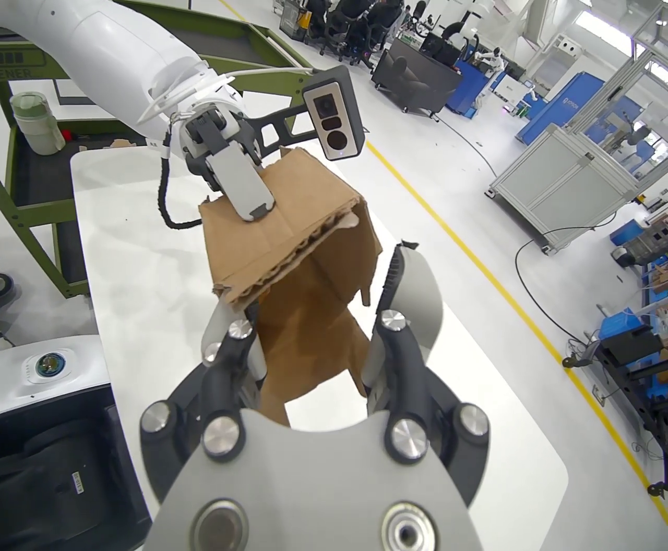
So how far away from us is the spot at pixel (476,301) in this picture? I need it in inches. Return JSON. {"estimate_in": 63}
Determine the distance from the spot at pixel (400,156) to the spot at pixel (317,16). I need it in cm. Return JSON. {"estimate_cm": 292}
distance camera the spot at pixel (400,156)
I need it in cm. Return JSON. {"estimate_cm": 249}
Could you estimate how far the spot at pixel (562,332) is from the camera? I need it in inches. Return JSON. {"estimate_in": 69}
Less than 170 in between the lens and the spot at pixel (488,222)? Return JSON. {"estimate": true}
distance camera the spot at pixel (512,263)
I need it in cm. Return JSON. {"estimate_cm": 206}
